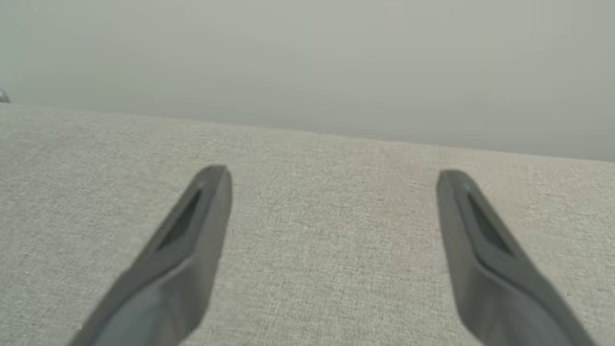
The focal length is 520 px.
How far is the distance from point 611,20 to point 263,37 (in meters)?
0.373

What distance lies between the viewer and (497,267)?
3.20 inches

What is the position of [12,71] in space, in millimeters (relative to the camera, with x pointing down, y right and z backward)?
(-151, -441, -756)

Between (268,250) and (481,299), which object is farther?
(268,250)

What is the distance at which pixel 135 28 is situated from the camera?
652mm

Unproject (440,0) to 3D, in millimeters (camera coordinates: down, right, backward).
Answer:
(-181, 140, -526)

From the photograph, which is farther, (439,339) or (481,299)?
(439,339)

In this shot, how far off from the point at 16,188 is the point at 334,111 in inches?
14.74

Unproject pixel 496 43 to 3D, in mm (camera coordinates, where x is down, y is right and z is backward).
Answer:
(-138, 200, -535)

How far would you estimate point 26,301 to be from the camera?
0.273 metres

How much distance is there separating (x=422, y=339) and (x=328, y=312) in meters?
0.047

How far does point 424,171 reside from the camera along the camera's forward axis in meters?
0.381

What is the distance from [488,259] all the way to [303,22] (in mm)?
536

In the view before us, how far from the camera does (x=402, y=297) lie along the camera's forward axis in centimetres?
27.6

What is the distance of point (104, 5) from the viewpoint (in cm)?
64.8

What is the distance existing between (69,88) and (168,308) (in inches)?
29.64

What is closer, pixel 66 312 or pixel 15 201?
pixel 66 312

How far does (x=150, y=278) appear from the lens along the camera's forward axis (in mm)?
80

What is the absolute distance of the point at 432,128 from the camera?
2.002 feet

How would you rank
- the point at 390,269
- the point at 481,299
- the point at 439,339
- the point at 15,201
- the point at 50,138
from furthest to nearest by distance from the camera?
the point at 50,138 → the point at 15,201 → the point at 390,269 → the point at 439,339 → the point at 481,299

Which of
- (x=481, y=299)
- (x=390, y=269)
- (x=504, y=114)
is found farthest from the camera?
(x=504, y=114)

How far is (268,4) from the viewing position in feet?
1.919

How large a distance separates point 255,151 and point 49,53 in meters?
0.478
